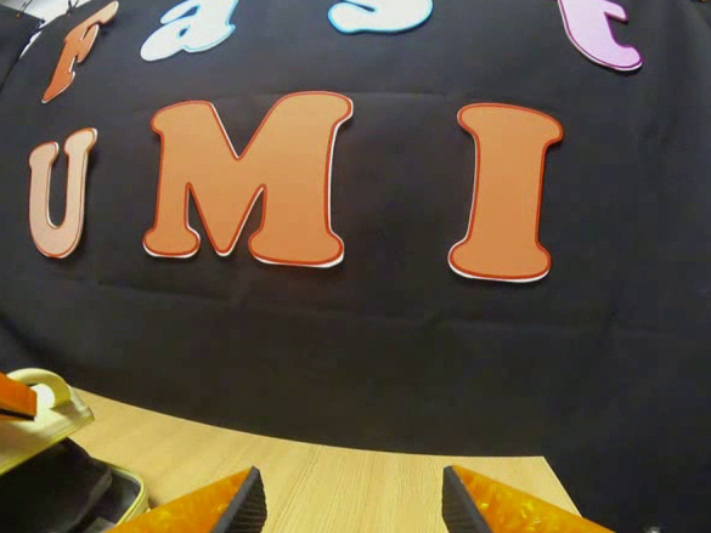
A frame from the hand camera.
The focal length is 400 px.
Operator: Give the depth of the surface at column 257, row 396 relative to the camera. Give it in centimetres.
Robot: 63.8 centimetres from the camera.
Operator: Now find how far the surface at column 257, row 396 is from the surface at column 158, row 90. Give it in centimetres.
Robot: Roughly 65.8 centimetres.
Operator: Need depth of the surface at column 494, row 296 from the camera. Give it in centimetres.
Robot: I'd estimate 55.6 centimetres.
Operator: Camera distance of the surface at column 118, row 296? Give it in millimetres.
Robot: I'd say 656 millimetres.
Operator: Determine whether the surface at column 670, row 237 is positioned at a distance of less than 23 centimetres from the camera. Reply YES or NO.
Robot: NO
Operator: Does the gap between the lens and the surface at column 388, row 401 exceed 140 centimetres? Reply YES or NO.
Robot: NO
